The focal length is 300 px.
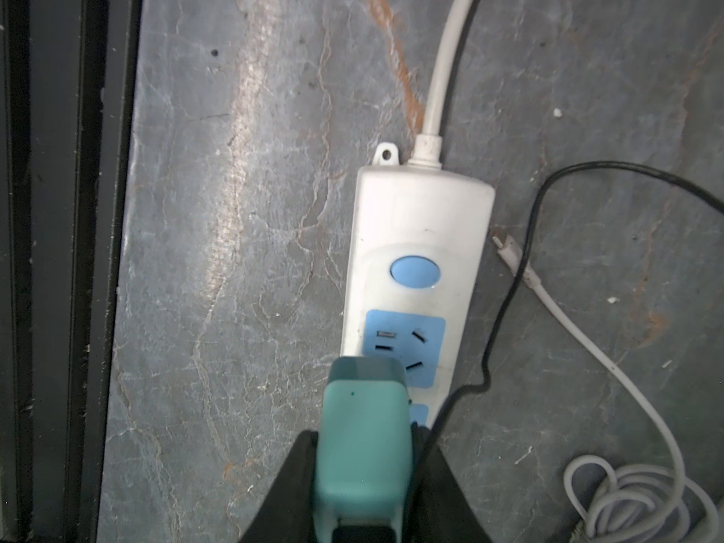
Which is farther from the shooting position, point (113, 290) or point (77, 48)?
point (113, 290)

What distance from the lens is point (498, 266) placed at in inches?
5.95

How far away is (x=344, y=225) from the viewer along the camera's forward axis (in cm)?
14.5

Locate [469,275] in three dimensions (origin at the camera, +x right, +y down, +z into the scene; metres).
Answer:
(0.043, 0.002, 0.122)

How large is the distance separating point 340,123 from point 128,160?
0.323 ft

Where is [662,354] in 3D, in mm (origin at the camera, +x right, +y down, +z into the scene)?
(163, 42, 166)

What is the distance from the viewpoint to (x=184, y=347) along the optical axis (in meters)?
0.166

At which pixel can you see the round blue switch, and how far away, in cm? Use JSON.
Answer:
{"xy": [414, 273], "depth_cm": 12.2}

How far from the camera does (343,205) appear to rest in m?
0.142

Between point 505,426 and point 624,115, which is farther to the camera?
point 505,426

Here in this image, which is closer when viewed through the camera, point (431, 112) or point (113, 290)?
point (431, 112)

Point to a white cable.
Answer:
(603,357)

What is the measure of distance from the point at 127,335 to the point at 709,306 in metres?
0.306

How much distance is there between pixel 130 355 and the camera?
167 mm

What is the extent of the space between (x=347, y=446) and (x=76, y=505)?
0.253 m

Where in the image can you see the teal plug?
(361, 423)

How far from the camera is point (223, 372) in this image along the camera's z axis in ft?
0.559

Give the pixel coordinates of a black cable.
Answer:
[513, 289]

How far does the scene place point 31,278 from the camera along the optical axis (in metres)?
0.154

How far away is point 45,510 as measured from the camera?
0.203 meters

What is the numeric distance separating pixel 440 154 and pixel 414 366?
0.085 metres
